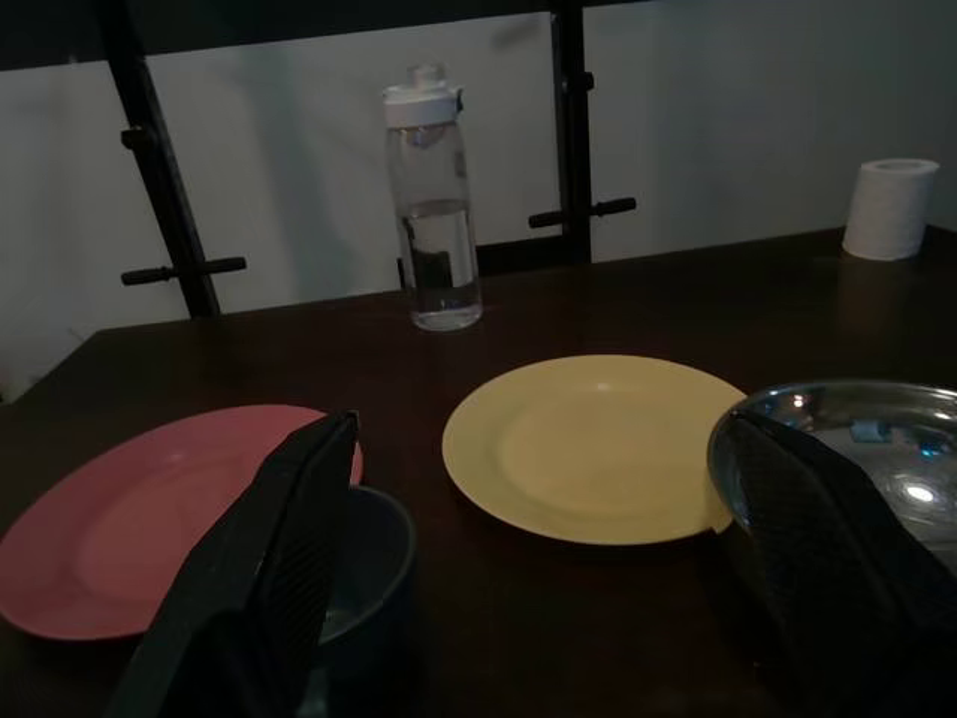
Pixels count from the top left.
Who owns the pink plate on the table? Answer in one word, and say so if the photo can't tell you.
Unknown
Camera distance of the paper roll at pixel 888,208?
62.7 cm
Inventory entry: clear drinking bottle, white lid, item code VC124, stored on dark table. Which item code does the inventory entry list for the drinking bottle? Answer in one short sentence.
The item code listed for the bottle is VC124.
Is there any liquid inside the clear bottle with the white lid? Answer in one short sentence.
Yes, the clear bottle is partly filled with liquid.
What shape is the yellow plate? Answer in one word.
Round
